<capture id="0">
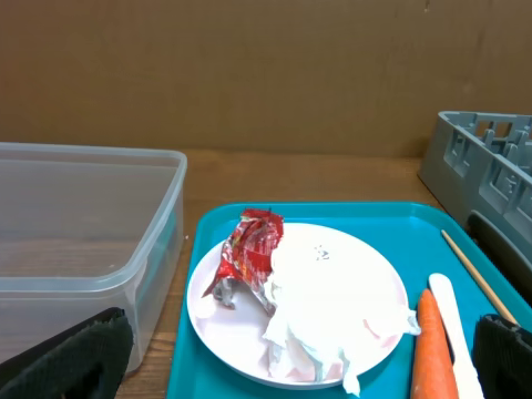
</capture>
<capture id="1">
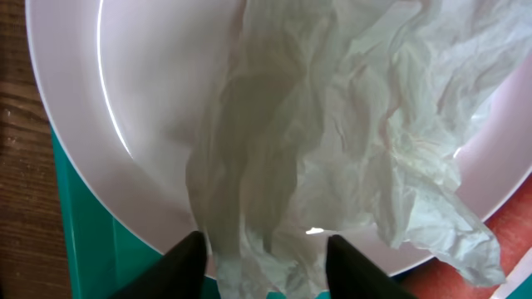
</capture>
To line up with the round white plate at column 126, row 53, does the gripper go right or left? left
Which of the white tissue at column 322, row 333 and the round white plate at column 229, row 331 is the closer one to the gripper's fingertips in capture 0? white tissue
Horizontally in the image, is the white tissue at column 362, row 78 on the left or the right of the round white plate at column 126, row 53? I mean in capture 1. right
